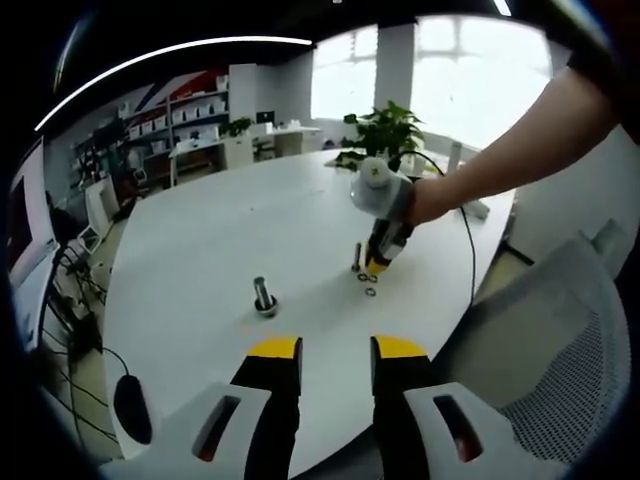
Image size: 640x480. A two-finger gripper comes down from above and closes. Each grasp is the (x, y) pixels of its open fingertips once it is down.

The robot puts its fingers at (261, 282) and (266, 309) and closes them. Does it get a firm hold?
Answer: Yes

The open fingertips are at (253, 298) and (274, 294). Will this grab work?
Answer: Yes

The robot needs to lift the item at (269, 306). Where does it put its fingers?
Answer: [[251, 299], [275, 292]]

